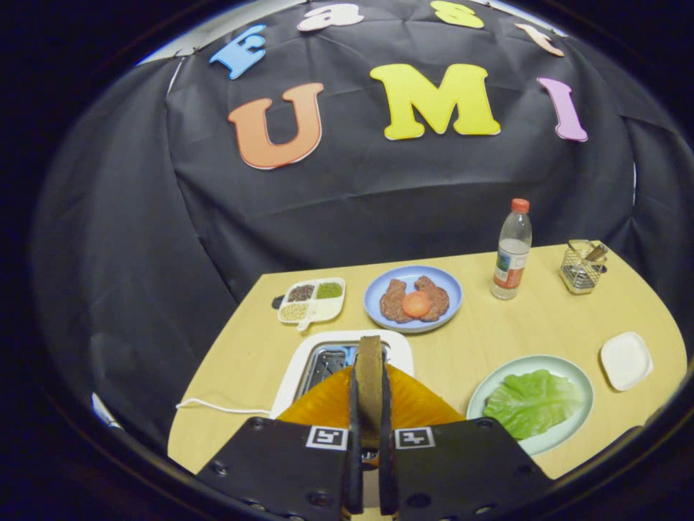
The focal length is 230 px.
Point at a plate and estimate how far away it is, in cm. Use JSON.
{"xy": [408, 273], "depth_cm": 56.6}
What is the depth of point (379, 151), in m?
0.611
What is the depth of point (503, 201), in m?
0.658
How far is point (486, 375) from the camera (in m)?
0.305
